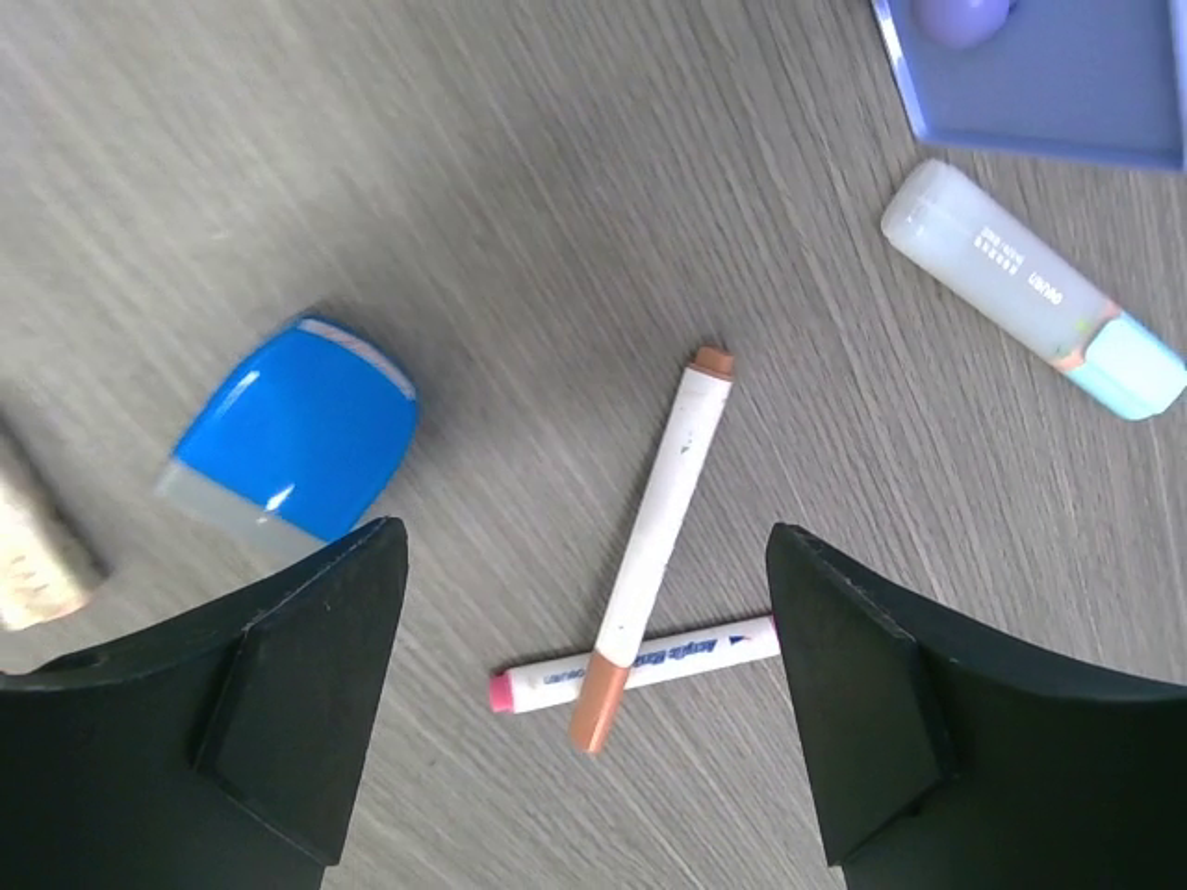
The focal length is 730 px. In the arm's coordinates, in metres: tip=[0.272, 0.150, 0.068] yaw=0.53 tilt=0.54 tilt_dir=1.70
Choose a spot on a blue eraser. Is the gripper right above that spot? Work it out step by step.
Blue eraser: at (293, 451)
Spot straight below the gripper: (540, 437)
Error right in the picture ≈ -0.059 m
Error up in the picture ≈ 0.010 m
Picture right, in the arm's axes = (cos(yaw), sin(yaw)) = (cos(0.53), sin(0.53)) = (0.863, 0.506)
Picture up, in the arm's axes = (-sin(yaw), cos(yaw)) = (-0.506, 0.863)
Move = error right × picture right + error up × picture up = -0.059 × (0.863, 0.506) + 0.010 × (-0.506, 0.863) = (-0.056, -0.021) m
Goal = tip + move = (0.272, 0.150) + (-0.056, -0.021) = (0.216, 0.129) m
Distance to move = √((-0.056)² + (-0.021)²) = 0.060 m
Lined up (within 0.02 m)? 0.060 ≥ 0.02, so no
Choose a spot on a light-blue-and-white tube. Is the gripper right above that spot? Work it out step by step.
Light-blue-and-white tube: at (1030, 286)
Spot straight below the gripper: (540, 437)
Error right in the picture ≈ 0.133 m
Error up in the picture ≈ 0.041 m
Picture right, in the arm's axes = (cos(yaw), sin(yaw)) = (cos(0.53), sin(0.53)) = (0.863, 0.506)
Picture up, in the arm's axes = (-sin(yaw), cos(yaw)) = (-0.506, 0.863)
Move = error right × picture right + error up × picture up = 0.133 × (0.863, 0.506) + 0.041 × (-0.506, 0.863) = (0.094, 0.103) m
Goal = tip + move = (0.272, 0.150) + (0.094, 0.103) = (0.366, 0.253) m
Distance to move = √(0.094² + 0.103²) = 0.139 m
Lined up (within 0.02 m)? 0.139 ≥ 0.02, so no
